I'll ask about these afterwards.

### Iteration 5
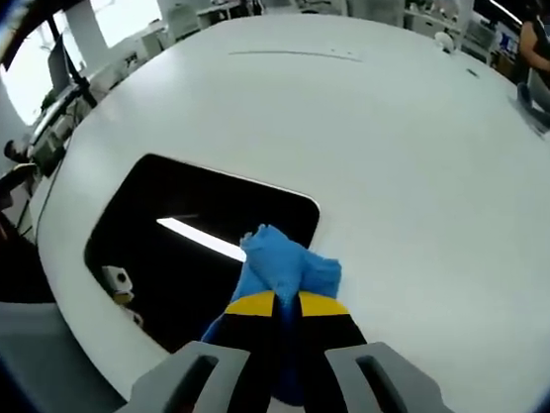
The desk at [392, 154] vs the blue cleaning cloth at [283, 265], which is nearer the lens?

blue cleaning cloth

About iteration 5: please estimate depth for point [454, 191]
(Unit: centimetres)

15.1

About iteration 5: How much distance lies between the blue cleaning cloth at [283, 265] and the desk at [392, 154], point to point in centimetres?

15.4


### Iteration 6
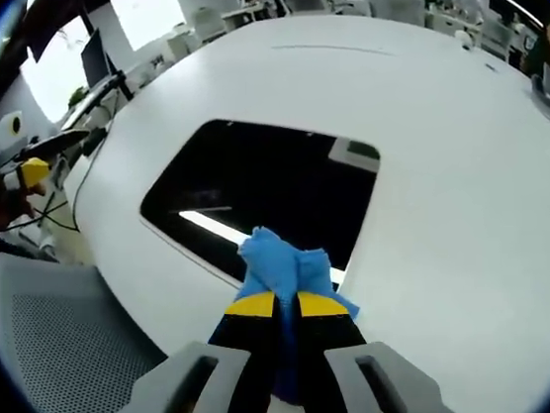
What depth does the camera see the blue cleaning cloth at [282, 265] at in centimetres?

11.4

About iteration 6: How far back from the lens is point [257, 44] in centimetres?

47.3

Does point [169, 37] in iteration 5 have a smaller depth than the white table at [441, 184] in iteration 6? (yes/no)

no

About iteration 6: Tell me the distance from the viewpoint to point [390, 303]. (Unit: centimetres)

11.4

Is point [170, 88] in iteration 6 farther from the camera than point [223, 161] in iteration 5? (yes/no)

yes

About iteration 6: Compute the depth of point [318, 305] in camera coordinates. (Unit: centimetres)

8.9

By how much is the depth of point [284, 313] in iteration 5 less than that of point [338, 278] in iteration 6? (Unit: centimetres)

3.2

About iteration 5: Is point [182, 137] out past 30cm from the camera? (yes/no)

no

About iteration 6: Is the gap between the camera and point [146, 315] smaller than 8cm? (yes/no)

no

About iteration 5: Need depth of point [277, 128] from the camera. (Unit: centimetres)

21.6

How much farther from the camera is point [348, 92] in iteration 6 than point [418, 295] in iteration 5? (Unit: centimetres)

12.4

